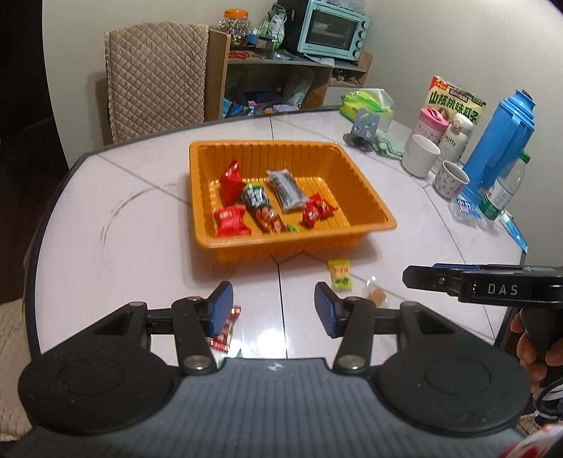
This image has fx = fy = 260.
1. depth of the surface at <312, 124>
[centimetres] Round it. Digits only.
68
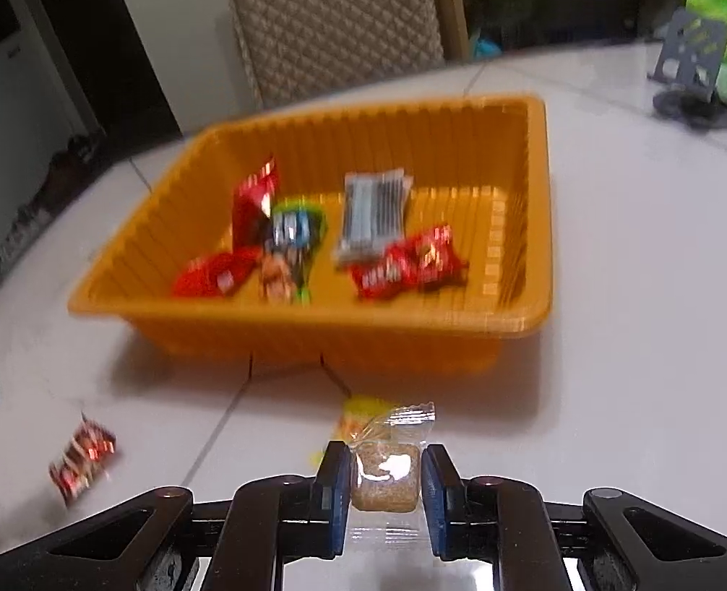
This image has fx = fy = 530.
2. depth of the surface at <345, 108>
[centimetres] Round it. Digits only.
39
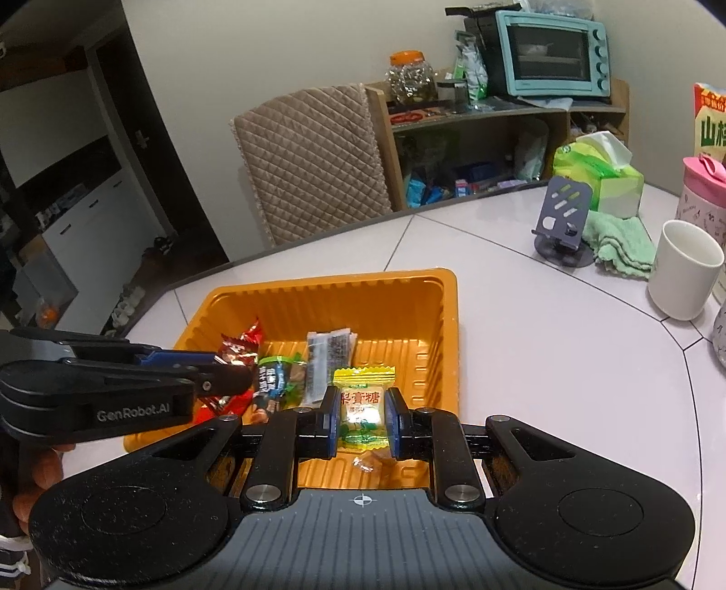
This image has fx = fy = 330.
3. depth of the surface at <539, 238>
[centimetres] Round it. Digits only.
41
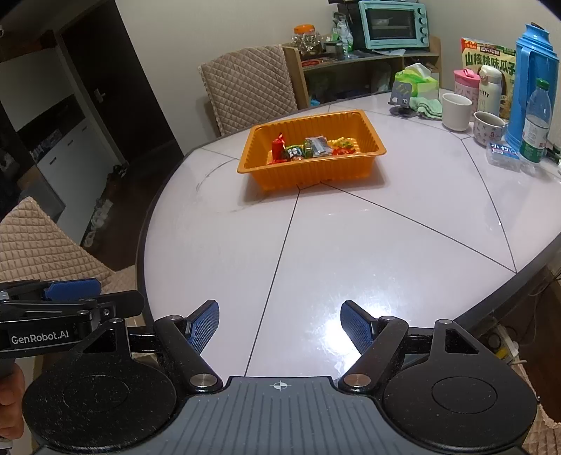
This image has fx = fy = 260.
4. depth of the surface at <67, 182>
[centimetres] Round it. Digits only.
179
